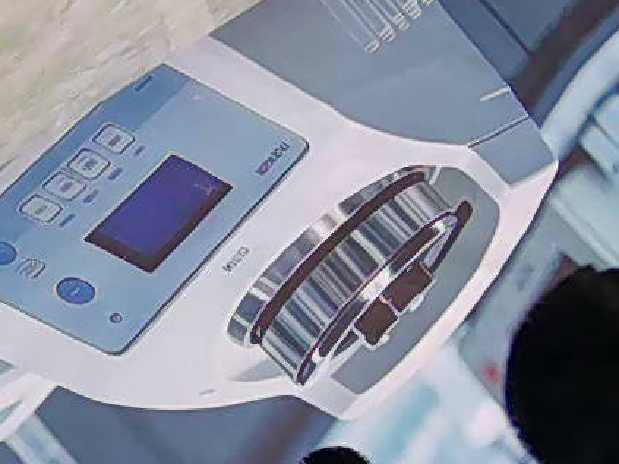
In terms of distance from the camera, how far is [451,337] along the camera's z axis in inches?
32.68

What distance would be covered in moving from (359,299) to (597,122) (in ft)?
1.684

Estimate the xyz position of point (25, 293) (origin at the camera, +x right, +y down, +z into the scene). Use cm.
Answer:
(-22.4, 4.7, 60.3)

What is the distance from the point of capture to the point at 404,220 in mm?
868

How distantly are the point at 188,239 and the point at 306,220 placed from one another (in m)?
0.135

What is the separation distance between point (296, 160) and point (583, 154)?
44.0 cm

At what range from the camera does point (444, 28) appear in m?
1.053

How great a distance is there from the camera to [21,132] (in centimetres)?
54.8

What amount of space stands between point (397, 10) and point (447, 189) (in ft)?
0.779

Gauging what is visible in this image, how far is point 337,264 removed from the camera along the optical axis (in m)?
0.789

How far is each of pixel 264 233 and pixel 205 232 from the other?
0.062 meters

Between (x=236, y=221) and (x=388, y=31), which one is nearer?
(x=236, y=221)

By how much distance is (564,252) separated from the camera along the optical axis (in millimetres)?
987

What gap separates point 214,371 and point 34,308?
0.523 feet

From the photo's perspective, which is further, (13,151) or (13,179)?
(13,179)

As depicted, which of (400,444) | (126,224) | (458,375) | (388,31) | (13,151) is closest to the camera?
(13,151)

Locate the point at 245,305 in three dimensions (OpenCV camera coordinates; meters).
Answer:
(-0.059, 0.065, 0.709)

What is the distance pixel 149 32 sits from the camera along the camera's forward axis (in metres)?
0.586

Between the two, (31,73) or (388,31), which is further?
(388,31)

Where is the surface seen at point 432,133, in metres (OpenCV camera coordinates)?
(0.128, -0.105, 0.953)

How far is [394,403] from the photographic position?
752mm

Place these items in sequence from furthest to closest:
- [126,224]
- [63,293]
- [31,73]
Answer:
[126,224]
[63,293]
[31,73]

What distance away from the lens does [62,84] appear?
52.0cm
